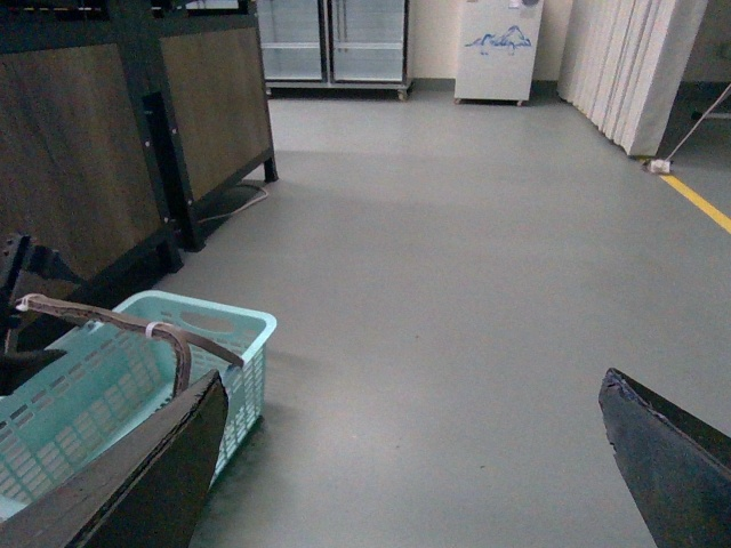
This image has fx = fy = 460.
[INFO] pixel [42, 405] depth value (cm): 62.0
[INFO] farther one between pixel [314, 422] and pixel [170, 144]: pixel [170, 144]
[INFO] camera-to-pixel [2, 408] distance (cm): 55.6
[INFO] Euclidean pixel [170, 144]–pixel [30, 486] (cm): 80.7
